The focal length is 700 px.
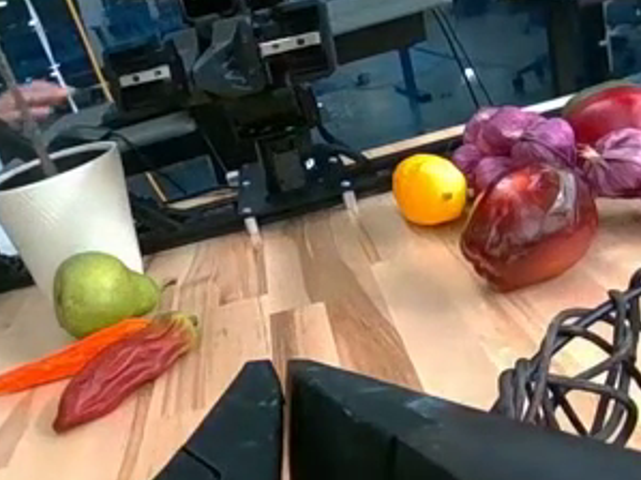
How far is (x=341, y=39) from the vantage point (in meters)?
1.103

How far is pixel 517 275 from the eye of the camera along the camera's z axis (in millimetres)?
489

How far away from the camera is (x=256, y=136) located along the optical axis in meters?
0.743

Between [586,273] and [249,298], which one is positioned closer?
[586,273]

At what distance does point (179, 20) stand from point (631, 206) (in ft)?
1.319

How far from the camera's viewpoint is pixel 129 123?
119.0 centimetres

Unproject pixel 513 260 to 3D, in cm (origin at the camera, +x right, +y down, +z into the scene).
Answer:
(12.6, 1.4, 48.3)

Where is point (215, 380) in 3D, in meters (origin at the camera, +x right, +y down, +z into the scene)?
(-0.074, 0.098, 0.472)

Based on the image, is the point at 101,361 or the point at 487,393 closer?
the point at 487,393

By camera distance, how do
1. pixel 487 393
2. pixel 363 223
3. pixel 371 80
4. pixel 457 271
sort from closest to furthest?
pixel 487 393, pixel 457 271, pixel 363 223, pixel 371 80

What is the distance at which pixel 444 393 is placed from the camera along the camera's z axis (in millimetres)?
406

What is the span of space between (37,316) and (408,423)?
25.81 inches

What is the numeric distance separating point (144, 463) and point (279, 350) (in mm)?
132

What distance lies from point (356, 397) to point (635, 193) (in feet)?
1.652

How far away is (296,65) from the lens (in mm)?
589

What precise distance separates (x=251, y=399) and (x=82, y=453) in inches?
15.10

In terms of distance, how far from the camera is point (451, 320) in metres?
0.482

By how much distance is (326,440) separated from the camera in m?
0.081

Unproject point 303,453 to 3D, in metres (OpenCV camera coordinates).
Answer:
(-0.002, 0.028, 0.089)

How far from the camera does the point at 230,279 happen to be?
0.631 m

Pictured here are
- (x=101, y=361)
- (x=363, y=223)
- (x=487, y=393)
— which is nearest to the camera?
(x=487, y=393)

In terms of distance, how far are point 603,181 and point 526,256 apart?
0.336 feet

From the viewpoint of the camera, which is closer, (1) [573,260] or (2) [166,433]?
(2) [166,433]
